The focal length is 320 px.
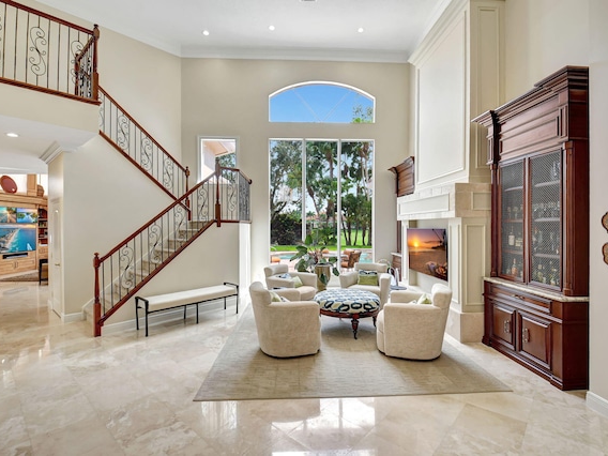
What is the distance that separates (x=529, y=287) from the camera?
3.80 metres

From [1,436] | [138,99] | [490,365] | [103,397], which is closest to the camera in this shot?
[1,436]

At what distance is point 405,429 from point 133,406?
2.46 metres

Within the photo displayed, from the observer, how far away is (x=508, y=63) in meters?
4.76

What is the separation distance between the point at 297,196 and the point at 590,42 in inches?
255

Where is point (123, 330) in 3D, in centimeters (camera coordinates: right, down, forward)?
(-292, 166, 532)

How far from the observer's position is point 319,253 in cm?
758

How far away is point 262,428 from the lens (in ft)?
8.82

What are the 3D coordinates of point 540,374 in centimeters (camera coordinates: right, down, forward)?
(263, 162, 354)

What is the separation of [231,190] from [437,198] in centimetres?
441

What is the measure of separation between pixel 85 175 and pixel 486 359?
23.6 feet

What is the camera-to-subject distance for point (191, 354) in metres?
4.30

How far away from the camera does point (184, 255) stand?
241 inches

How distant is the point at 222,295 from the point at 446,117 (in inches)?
199

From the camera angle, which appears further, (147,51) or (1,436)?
(147,51)

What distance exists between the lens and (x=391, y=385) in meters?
3.35

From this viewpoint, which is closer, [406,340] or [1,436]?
[1,436]

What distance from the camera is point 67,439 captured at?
2.59 metres

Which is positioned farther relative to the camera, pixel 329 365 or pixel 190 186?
pixel 190 186

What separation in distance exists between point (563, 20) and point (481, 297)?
3.62 m

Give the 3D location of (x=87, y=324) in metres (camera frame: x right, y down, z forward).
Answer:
(-3.74, 1.67, 5.69)

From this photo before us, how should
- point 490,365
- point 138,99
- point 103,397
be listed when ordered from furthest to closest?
point 138,99, point 490,365, point 103,397

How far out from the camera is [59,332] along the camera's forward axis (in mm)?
5267
